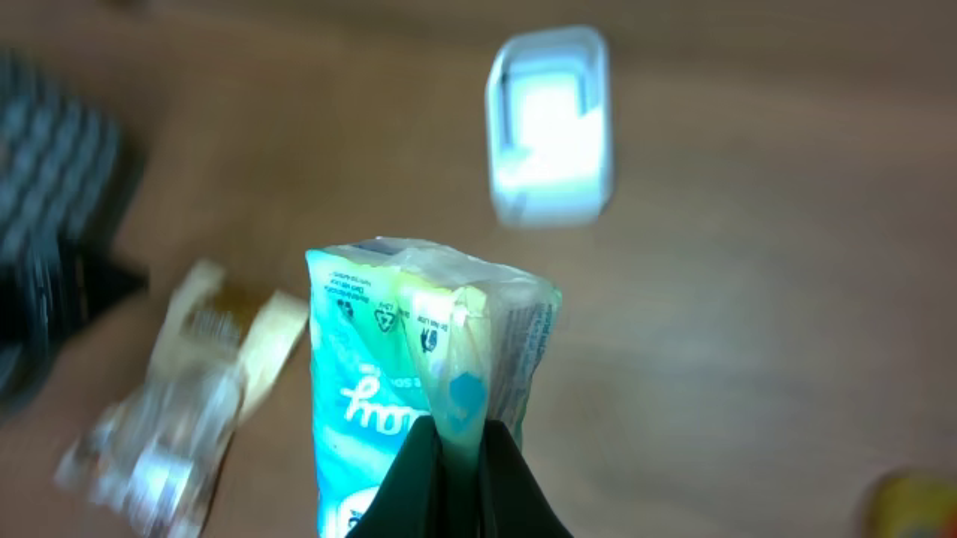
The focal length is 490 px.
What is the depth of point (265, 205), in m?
0.519
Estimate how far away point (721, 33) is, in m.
0.437
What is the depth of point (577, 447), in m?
0.377
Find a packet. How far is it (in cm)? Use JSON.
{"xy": [141, 462], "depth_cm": 42.9}
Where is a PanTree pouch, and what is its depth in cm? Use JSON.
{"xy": [434, 319], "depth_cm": 8.4}
